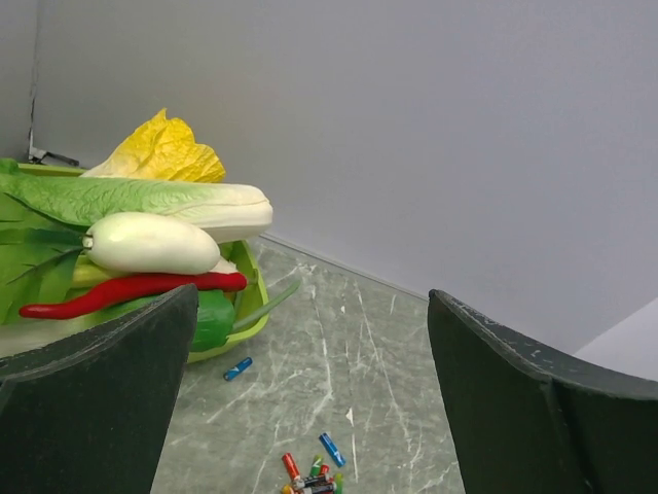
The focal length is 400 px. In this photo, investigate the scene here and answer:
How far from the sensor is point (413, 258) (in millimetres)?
800

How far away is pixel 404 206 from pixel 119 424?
662 mm

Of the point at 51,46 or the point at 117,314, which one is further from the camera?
the point at 51,46

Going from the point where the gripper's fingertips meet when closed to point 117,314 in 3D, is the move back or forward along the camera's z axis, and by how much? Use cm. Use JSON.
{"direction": "forward", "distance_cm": 21.0}

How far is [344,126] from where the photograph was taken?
61.9 cm

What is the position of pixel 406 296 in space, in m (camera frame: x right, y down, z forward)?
(0.162, 0.097, 0.828)

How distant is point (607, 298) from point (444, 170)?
1.682 feet

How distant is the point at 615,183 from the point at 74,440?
32.76 inches

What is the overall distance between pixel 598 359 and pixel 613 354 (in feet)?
0.109

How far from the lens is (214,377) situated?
1.623 feet

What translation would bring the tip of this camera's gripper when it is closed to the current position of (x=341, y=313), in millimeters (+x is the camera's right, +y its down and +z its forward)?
(30, 92, 544)

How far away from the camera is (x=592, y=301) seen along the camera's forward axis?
34.24 inches

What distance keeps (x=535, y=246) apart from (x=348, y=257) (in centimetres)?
36.5

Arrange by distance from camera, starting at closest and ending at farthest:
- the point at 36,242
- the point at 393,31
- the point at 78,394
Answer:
1. the point at 78,394
2. the point at 36,242
3. the point at 393,31

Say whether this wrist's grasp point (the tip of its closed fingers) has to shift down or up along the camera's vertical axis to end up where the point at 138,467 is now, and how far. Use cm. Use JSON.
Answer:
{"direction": "down", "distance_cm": 3.9}

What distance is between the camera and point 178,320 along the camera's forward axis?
130 millimetres

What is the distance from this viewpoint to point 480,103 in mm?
597

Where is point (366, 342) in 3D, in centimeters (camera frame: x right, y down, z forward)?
(6.5, 15.5, 67.3)

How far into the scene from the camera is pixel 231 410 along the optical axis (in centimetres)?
47.6

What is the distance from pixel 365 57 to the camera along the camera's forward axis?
554 mm

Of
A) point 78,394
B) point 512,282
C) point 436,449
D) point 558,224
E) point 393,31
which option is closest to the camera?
point 78,394

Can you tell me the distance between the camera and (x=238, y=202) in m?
0.479

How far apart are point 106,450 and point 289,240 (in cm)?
67.6

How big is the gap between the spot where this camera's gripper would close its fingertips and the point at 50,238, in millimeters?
271

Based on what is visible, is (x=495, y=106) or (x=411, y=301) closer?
(x=495, y=106)

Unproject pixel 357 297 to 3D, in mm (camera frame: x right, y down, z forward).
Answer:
(55, 89, 744)

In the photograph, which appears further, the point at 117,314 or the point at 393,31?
the point at 393,31
